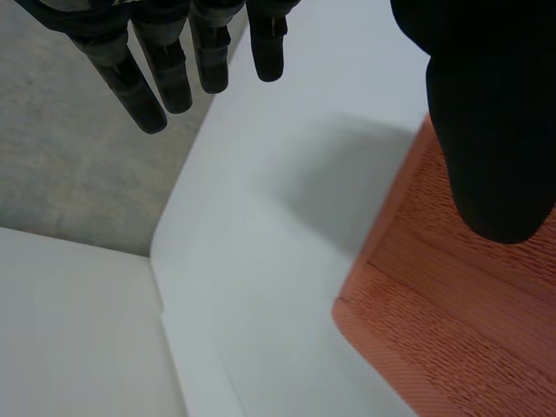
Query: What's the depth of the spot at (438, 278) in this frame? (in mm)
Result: 176 mm from the camera.
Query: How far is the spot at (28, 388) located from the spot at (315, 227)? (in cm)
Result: Approximately 27.1 cm.
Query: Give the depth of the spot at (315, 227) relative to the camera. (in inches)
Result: About 10.2 in.
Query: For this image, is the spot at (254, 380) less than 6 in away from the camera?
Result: Nope.
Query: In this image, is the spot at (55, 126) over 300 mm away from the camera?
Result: Yep.
